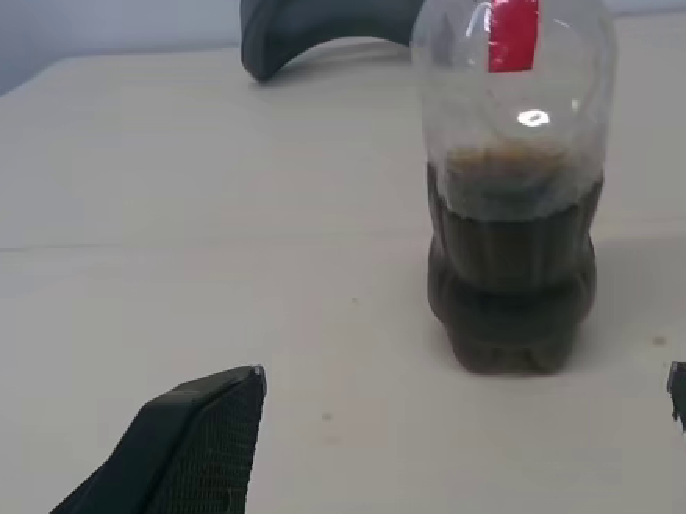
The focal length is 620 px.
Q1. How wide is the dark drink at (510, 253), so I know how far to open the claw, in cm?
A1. 5.7 cm.

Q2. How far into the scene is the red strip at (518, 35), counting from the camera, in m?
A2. 0.162 m.

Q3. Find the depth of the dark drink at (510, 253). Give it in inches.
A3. 7.5 in.

